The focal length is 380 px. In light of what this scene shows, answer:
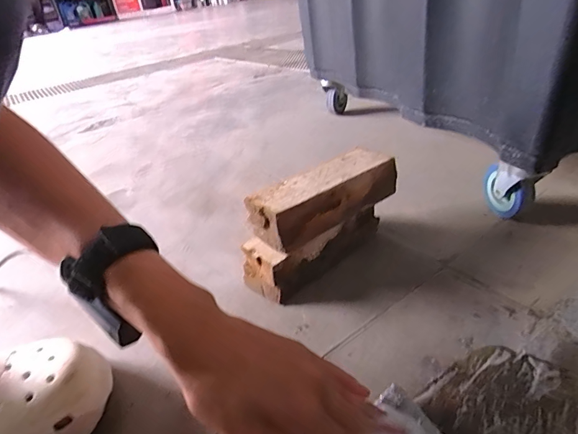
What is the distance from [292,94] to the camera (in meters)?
1.119

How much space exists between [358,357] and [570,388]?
0.543ft

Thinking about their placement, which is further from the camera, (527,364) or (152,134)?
(152,134)

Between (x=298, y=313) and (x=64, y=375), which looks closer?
(x=64, y=375)

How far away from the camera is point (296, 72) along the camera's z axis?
4.268 ft

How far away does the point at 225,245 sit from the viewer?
0.518m

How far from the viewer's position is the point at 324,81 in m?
0.851

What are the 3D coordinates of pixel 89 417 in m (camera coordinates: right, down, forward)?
(-0.159, 0.160, 0.303)

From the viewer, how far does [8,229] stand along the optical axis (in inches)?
10.56

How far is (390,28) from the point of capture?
54.7 centimetres

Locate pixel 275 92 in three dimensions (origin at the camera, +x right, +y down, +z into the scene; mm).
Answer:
(-43, -384, 1167)

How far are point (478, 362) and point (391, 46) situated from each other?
44.4 cm

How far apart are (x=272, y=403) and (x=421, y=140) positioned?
65.7 centimetres

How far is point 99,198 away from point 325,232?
0.232 meters

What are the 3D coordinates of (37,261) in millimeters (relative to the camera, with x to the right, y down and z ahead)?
(-348, 62, 525)

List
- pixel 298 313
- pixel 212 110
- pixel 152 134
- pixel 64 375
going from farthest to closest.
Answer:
pixel 212 110 → pixel 152 134 → pixel 298 313 → pixel 64 375

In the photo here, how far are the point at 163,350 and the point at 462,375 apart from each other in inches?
9.74

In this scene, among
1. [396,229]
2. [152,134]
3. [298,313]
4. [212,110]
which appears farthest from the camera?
[212,110]

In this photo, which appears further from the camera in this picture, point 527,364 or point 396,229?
point 396,229

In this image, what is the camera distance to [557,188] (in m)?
0.550

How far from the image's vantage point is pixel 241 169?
2.419 feet

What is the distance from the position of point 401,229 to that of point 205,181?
38.5 cm

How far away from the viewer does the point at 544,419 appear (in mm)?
280
